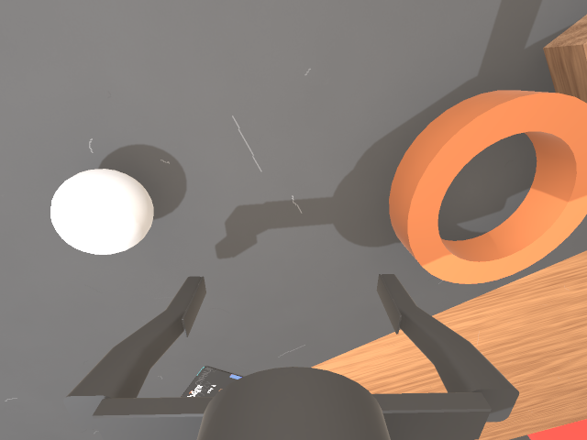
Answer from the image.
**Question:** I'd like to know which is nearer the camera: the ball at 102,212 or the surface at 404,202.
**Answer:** ball at 102,212

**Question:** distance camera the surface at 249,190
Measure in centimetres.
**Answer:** 15.7

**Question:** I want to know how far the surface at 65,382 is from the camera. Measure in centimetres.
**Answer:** 20.9

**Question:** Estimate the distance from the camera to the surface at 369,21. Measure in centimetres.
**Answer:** 12.7

